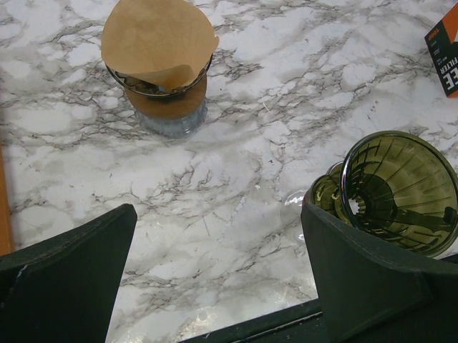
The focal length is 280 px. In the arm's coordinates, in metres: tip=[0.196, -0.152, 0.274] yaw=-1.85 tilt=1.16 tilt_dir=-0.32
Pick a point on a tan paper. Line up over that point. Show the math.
Tan paper: at (159, 42)
Going straight down, the gripper lands at: (206, 239)
Gap right in the image: about -0.060 m
Gap up in the image: about 0.200 m
Image right, in the arm's axes = (cos(yaw), sin(yaw)) = (cos(-1.85), sin(-1.85)) = (-0.276, -0.961)
Image up, in the arm's axes = (-sin(yaw), cos(yaw)) = (0.961, -0.276)
Move = gap right * image right + gap up * image up = -0.060 * (-0.276, -0.961) + 0.200 * (0.961, -0.276) = (0.209, 0.002) m
Target = tip + move = (0.196, -0.152) + (0.209, 0.002) = (0.405, -0.150) m
Length of the move = sqrt(0.209^2 + 0.002^2) = 0.209 m
Lined up before the move (within 0.02 m)? 0.209 >= 0.02, so no
